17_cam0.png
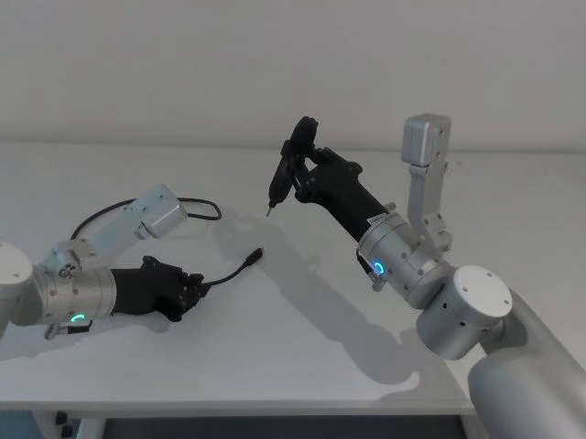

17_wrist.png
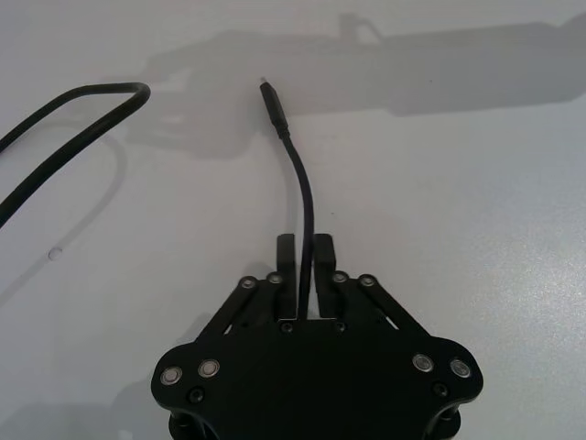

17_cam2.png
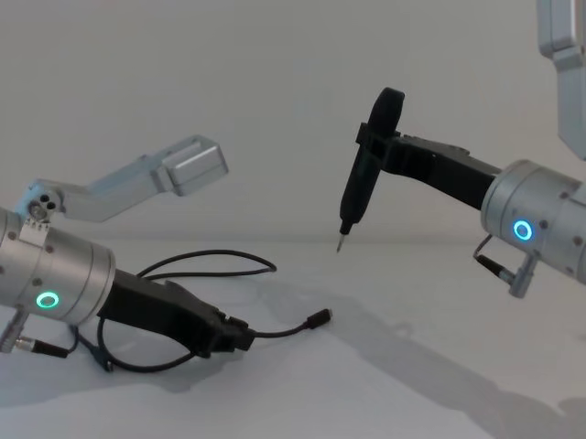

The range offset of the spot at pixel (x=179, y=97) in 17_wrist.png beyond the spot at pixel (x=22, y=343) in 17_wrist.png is five centimetres.
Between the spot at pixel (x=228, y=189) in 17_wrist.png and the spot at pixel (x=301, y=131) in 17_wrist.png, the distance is six centimetres.
